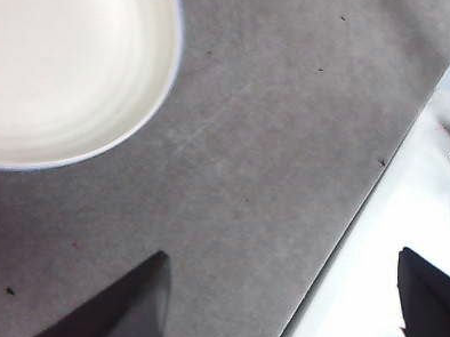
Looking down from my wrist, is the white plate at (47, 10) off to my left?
yes

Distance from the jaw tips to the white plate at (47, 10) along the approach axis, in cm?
Estimated 21.4 cm.

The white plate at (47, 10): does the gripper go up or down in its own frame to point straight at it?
Go up.

